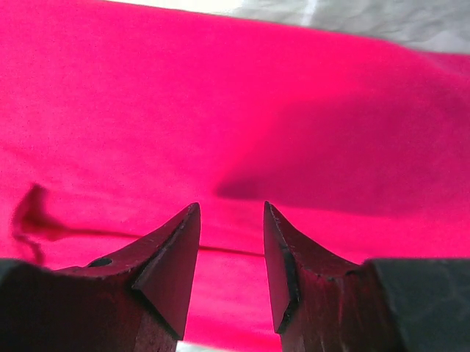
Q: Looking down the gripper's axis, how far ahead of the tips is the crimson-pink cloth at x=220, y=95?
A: 3.1 cm ahead.
